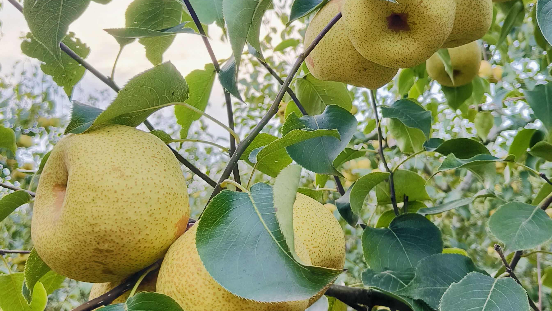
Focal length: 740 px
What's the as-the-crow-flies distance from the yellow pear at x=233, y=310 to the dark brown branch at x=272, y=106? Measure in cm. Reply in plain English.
Straight-line distance, the yellow pear at x=233, y=310 to the dark brown branch at x=272, y=106: 10.9 centimetres.
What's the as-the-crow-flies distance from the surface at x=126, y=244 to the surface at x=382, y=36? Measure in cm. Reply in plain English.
Straight-line distance, the surface at x=126, y=244 to the surface at x=382, y=36: 18.0 centimetres.
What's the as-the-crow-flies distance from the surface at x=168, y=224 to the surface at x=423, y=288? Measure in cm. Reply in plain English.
Straight-line distance, the surface at x=168, y=224 to the surface at x=423, y=288: 16.5 centimetres.
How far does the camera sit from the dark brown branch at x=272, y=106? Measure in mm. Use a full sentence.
The estimated depth of the dark brown branch at x=272, y=106 from the camera is 394 millimetres.
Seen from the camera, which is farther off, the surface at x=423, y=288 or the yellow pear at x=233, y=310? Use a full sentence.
Of the pair the surface at x=423, y=288 and the yellow pear at x=233, y=310, the one farther out is the surface at x=423, y=288.
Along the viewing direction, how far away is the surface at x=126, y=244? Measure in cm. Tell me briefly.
The depth of the surface at x=126, y=244 is 35.0 centimetres.
